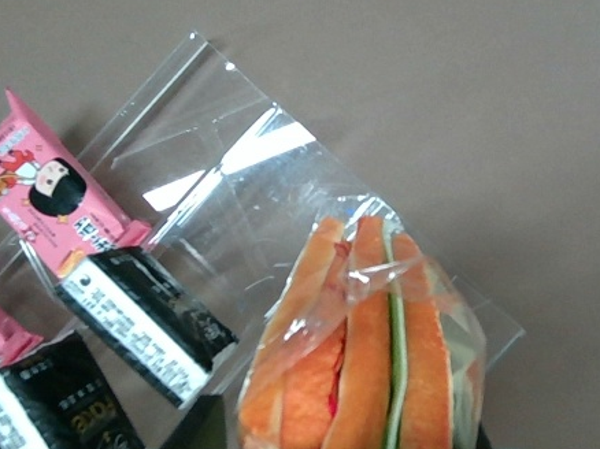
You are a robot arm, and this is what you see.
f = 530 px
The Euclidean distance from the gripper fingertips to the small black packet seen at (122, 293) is 119 millimetres.
